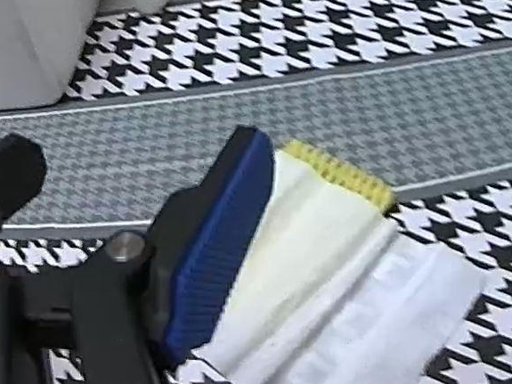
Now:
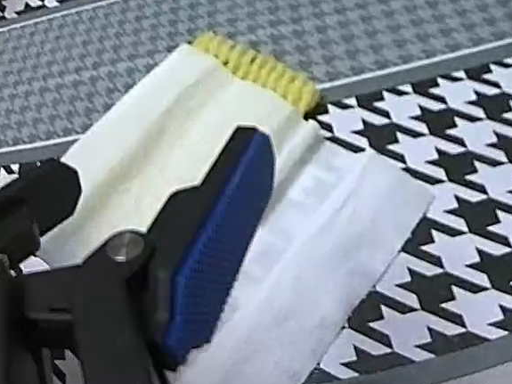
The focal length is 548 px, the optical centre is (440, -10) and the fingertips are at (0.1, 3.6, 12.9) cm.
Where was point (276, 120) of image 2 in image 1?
[364, 220]
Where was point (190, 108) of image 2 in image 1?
[290, 206]
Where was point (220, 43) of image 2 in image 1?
[308, 150]
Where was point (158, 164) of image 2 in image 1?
[268, 247]
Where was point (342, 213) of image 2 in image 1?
[420, 291]
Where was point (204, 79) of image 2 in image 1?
[300, 183]
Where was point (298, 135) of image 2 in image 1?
[381, 231]
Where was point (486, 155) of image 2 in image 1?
out of view
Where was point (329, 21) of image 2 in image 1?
[395, 135]
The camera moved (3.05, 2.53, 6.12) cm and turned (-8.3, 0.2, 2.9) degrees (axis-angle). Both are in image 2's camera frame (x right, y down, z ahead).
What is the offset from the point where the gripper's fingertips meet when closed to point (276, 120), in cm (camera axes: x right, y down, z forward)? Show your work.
Same point in image 1: (364, 220)
Lens distortion: large, but it has little effect on this depth
Corrected for the turn = (364, 220) rotated by (8.3, -0.2, -2.9) degrees = (375, 135)
Shift in x = 375 - 276 = 99 px
Pixels from centre = 375 - 440 = -65 px
Depth = (focal length * move right - pixels from centre * move ahead) / shift = (548 * 3.05 - (-65) * 6.12) / 99 = (1671.4 - (-397.8)) / 99 = 2069.2 / 99 = 20.9 cm
Right of the camera: about -6.6 cm
Down from the camera: about 5.2 cm
Offset = (right, down, depth) - fingertips = (-6.6, 5.2, 20.9) - (0.1, 3.6, 12.9) = (-6.7, 1.6, 8.0) cm
Would closing now pinch that exact spot? no
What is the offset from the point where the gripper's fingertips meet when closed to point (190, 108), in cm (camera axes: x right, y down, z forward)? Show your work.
Same point in image 1: (290, 206)
Lens distortion: too large to triangulate
Depth: about 20.2 cm
Right of the camera: about -10.1 cm
Down from the camera: about 4.8 cm
Offset = (right, down, depth) - fingertips = (-10.1, 4.8, 20.2) - (0.1, 3.6, 12.9) = (-10.2, 1.2, 7.3) cm
Would closing now pinch that exact spot? no
